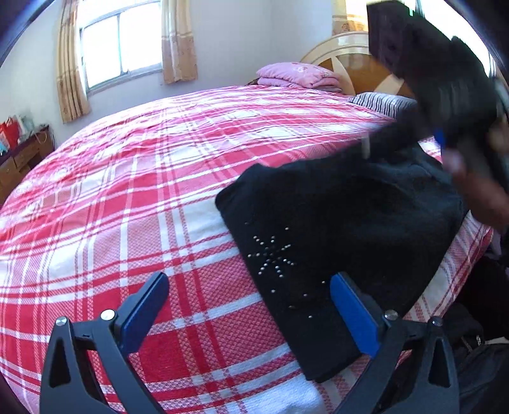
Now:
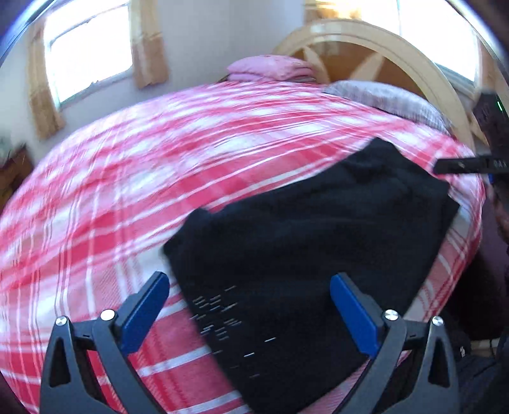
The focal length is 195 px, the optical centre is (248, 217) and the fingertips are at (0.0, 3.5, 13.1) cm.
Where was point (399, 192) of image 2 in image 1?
[424, 174]
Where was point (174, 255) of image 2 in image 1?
[226, 207]
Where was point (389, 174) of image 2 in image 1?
[417, 163]
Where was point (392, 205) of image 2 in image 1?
[419, 182]
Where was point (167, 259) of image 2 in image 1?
[218, 211]
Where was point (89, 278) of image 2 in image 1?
[125, 226]
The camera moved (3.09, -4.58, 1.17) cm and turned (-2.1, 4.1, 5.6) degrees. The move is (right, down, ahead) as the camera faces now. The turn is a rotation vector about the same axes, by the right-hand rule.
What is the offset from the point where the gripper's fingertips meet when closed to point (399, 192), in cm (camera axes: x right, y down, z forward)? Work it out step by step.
In image 1: (424, 174)
Lens distortion: too large to triangulate
Estimated depth ≈ 14.7 cm
Right of the camera ≈ 14.7 cm
Down from the camera ≈ -2.4 cm
Offset = (right, down, depth) - fingertips = (14.7, -2.4, 14.7) - (0.0, 3.5, 13.1) = (14.7, -5.9, 1.6) cm
Is that point where the fingertips would close? no
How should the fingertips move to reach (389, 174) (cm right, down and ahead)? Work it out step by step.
In image 1: (417, 163)
Lens distortion: too large to triangulate
Estimated depth ≈ 16.4 cm
Right of the camera ≈ 15.1 cm
Down from the camera ≈ -4.6 cm
Offset = (right, down, depth) - fingertips = (15.1, -4.6, 16.4) - (0.0, 3.5, 13.1) = (15.1, -8.1, 3.3) cm
Is that point where the fingertips would close? no
